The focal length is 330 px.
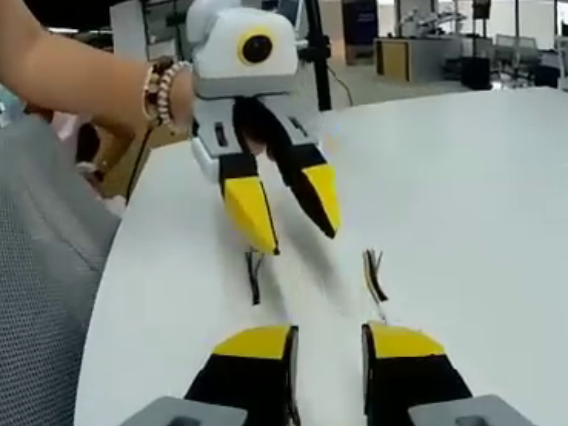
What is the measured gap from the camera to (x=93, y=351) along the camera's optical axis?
20.1cm

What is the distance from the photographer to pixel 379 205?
0.320 meters

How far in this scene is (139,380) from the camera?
0.180m

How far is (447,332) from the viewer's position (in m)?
0.178

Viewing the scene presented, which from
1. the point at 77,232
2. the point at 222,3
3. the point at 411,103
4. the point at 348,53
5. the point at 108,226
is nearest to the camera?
the point at 222,3

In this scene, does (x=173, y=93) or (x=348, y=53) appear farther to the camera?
(x=348, y=53)

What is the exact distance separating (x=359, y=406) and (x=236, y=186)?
0.143 metres

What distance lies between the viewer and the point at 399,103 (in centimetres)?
66.7

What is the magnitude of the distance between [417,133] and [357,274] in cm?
34.6

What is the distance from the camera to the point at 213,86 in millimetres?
223

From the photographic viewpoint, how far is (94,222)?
0.331 meters

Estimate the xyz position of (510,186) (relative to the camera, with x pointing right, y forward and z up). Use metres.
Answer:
(0.257, 0.307, 0.025)

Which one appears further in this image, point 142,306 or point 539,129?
point 539,129

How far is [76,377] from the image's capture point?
19.8 centimetres

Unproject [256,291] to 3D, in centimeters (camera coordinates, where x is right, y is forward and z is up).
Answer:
(-2.2, 24.1, -5.9)

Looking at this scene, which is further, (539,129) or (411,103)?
(411,103)

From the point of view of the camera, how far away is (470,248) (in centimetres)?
23.9

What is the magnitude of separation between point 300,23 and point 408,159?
378mm

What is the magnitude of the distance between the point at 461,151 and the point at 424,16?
5.888 metres

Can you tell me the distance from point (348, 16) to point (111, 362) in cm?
643.2

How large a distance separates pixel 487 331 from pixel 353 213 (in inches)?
6.99

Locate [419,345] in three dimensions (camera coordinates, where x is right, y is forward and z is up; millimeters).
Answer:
(38, 84, -40)

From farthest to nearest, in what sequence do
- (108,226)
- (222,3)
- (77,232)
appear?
(108,226)
(77,232)
(222,3)
